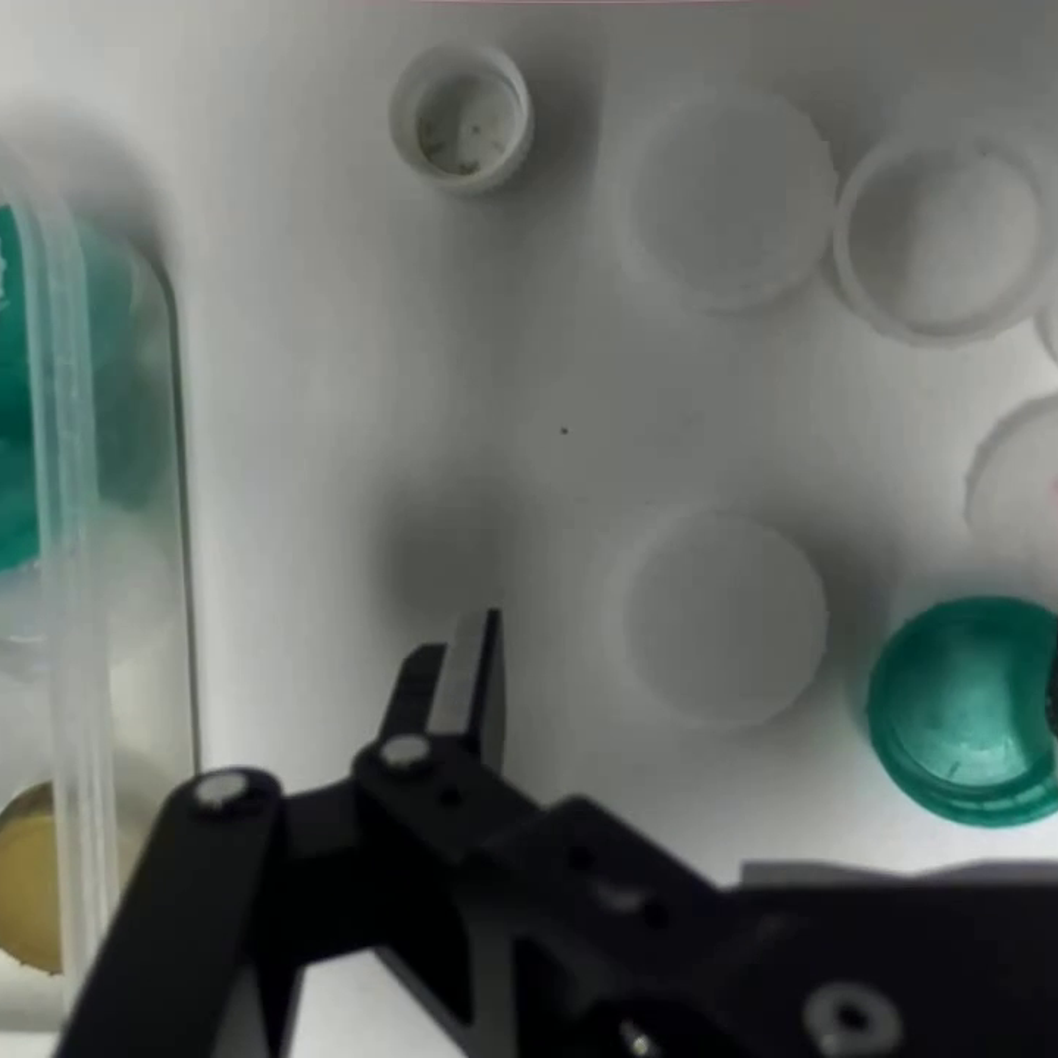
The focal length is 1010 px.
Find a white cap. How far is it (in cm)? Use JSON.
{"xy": [723, 617], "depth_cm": 18.5}
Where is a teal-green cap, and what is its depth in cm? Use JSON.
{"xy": [958, 711], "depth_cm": 17.8}
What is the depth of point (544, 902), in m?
0.084
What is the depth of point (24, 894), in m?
0.190
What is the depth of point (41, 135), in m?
0.209
